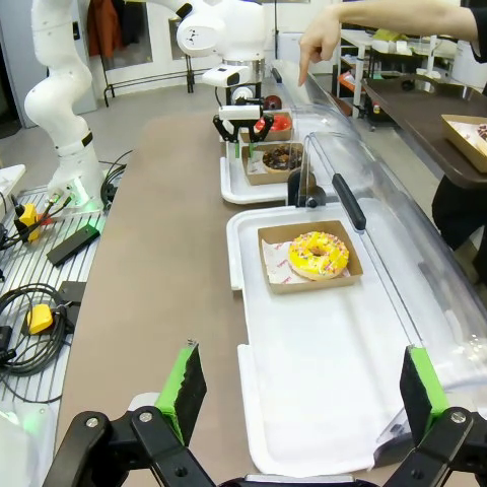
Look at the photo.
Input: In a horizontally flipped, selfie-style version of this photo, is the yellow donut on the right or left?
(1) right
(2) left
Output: (2) left
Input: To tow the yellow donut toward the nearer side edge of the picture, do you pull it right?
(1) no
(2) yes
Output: (2) yes
